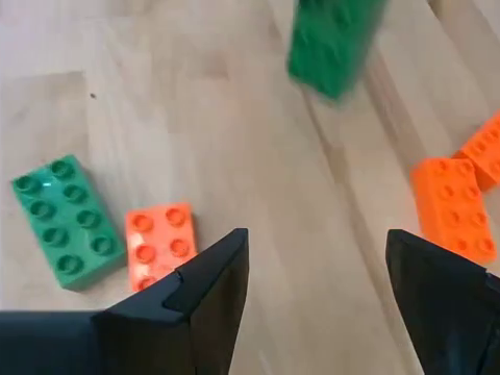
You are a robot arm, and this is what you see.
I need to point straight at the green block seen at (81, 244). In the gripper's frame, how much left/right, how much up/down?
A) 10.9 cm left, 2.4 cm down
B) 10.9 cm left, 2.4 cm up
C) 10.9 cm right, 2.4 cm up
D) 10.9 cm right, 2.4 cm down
A
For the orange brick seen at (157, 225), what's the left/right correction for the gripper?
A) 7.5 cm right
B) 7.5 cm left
B
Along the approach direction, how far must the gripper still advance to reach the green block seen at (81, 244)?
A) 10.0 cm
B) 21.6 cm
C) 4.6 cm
C
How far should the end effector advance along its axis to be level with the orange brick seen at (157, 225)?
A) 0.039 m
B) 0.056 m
B
